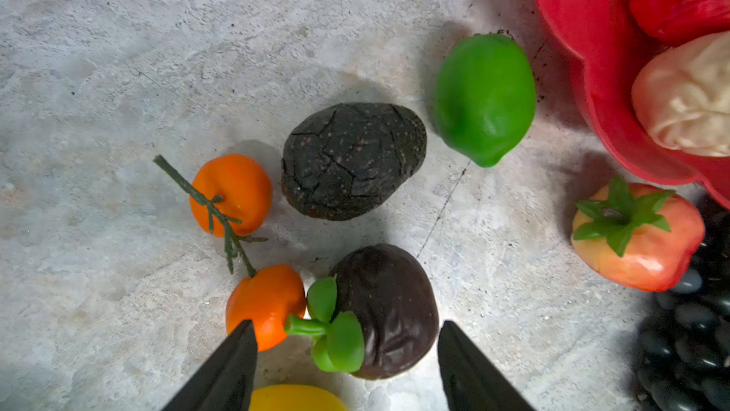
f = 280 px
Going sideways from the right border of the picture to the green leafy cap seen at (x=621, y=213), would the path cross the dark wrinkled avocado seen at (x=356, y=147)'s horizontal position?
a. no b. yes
a

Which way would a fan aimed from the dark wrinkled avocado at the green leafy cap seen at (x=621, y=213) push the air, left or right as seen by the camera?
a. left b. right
b

